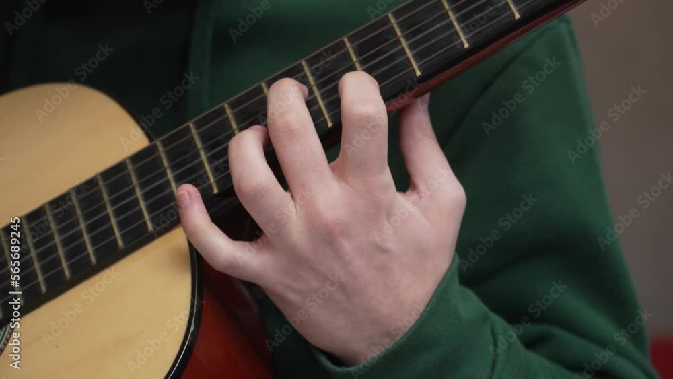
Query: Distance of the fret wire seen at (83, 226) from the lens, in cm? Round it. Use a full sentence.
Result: Measured from the camera, the fret wire seen at (83, 226) is 54 cm away.
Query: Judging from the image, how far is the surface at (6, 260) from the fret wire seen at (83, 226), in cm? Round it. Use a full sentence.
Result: Taking depth into account, the surface at (6, 260) and the fret wire seen at (83, 226) are 6 cm apart.
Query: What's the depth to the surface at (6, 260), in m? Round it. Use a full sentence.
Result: Seen from the camera, the surface at (6, 260) lies at a depth of 0.55 m.
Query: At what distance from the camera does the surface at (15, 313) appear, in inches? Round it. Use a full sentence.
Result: The depth of the surface at (15, 313) is 21 in.
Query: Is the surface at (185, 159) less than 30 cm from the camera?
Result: No
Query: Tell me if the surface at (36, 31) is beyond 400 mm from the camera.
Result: Yes
